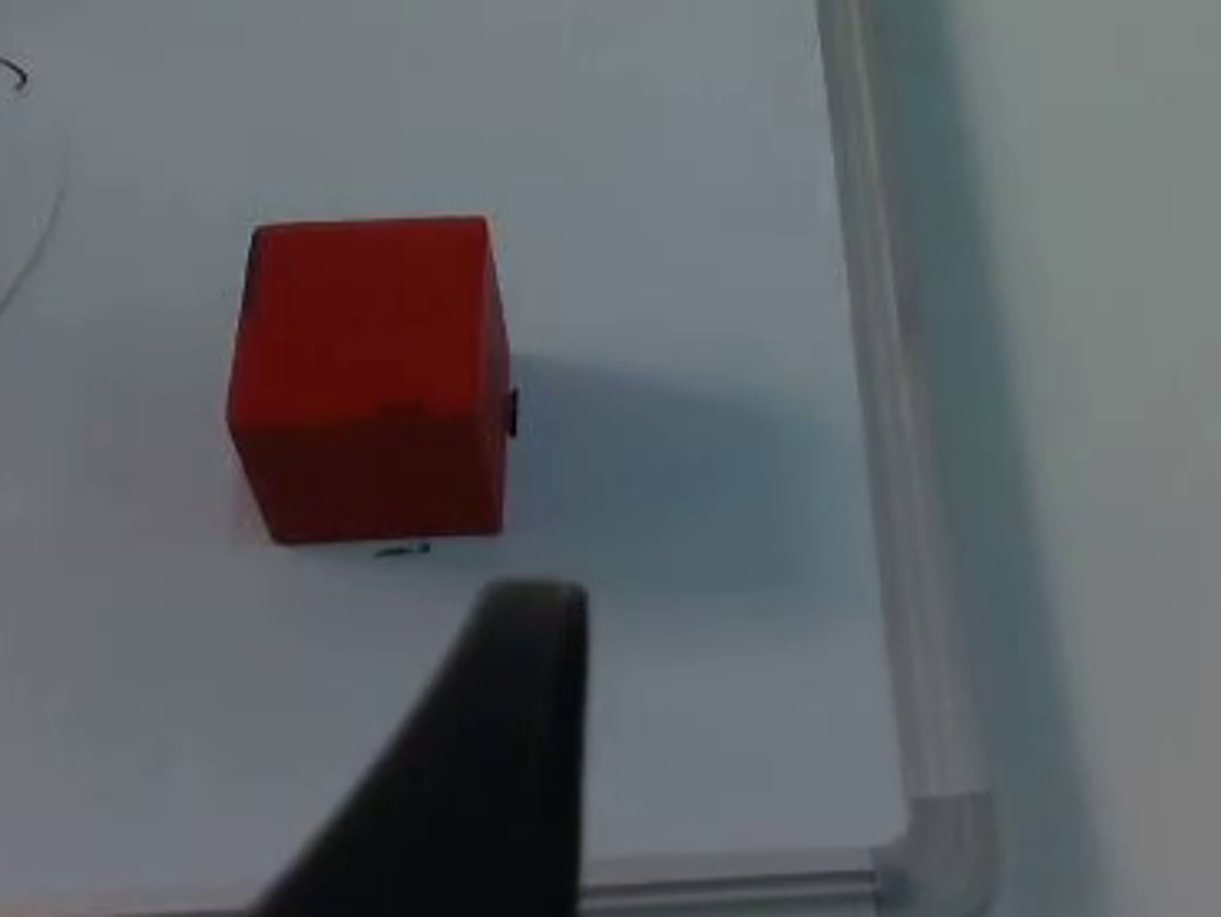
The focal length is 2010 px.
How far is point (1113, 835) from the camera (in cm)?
38.4
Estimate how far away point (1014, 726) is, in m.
0.399
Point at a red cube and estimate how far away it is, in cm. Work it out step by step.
Position in the image: (375, 372)
Opposite edges: (364, 223), (375, 541)
Span in the image = √((375 - 364)² + (541 - 223)²) = 318 px
Real span ≈ 6.7 cm
Distance = focal length × real span / span in the image = 2010 × 6.7 / 318 = 42.3 cm
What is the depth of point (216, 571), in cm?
42.7
